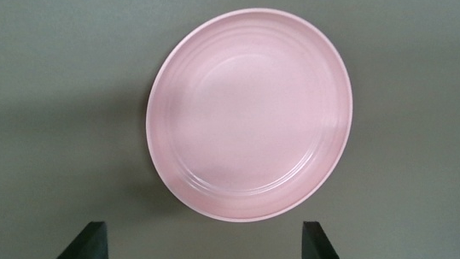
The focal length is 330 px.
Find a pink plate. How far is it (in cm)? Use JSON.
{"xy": [249, 114], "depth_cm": 32.0}
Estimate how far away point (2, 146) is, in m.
0.267
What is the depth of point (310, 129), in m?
0.336
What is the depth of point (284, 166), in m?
0.338
